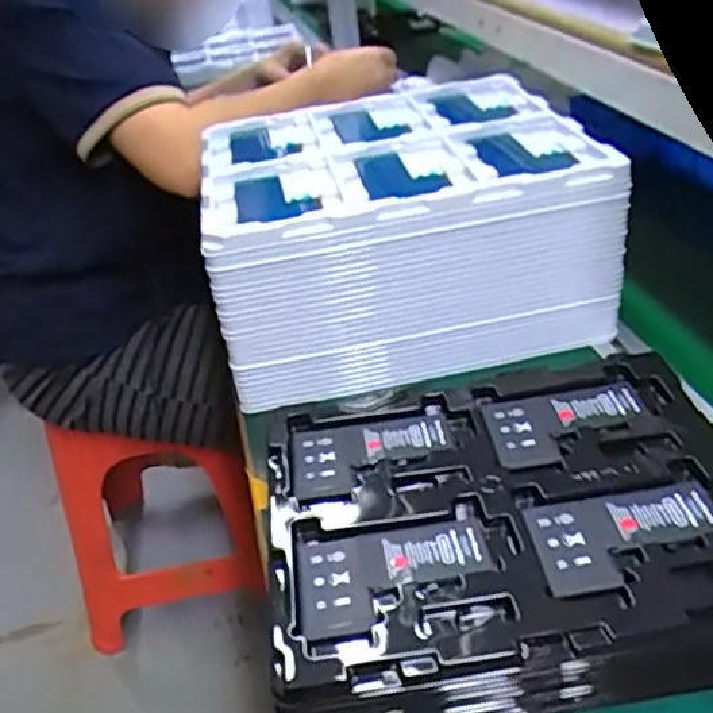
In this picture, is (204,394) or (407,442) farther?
(204,394)

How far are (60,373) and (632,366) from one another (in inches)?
29.13

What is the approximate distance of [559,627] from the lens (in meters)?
0.37

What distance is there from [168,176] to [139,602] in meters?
0.74

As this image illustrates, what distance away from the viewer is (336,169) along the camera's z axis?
649 mm

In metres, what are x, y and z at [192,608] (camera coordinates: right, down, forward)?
(-0.282, 0.433, 1.303)

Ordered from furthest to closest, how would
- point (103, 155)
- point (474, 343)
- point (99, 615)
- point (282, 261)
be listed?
point (99, 615) → point (103, 155) → point (474, 343) → point (282, 261)

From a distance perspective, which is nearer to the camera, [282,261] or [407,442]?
[407,442]

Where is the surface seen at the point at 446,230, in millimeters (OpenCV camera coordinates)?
(66, -93, 556)

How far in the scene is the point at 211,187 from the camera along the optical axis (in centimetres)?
63.8

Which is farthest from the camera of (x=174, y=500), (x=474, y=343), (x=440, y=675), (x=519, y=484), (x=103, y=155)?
(x=174, y=500)

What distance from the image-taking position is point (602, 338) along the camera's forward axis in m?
0.64

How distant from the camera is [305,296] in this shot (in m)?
0.57

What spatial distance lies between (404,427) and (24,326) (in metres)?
0.65

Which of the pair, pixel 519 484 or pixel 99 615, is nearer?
pixel 519 484

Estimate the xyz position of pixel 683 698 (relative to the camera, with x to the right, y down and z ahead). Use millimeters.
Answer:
(164, 172, 380)

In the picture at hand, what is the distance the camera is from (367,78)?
919 mm

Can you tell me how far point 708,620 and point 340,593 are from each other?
0.18m

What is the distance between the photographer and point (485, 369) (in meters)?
0.63

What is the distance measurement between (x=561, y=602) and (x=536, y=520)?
0.186ft

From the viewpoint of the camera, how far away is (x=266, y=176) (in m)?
0.64

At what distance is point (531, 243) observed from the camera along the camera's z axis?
57.7 centimetres

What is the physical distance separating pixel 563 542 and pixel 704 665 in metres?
0.09
